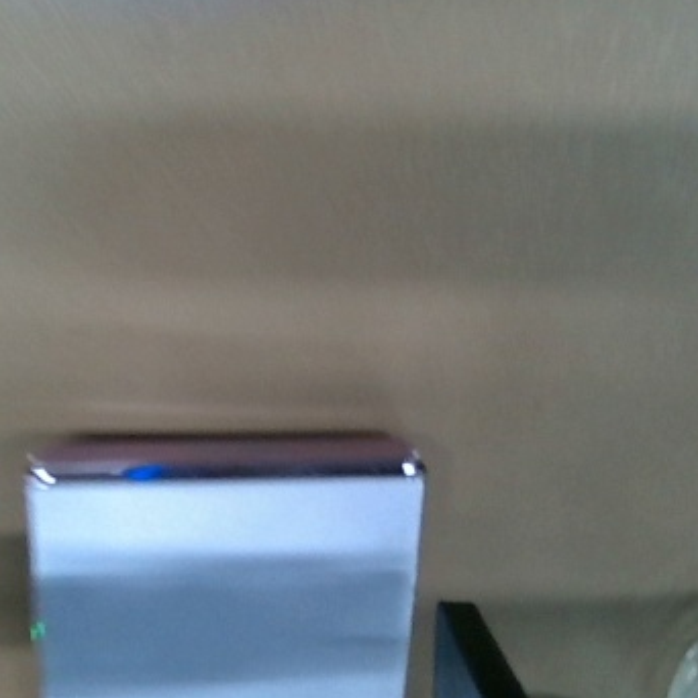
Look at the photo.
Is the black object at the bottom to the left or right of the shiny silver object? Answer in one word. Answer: Right
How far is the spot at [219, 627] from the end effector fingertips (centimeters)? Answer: 0.6 centimeters away.
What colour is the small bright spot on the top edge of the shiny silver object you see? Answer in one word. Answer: Blue
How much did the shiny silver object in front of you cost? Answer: I can't tell its price from a photo.
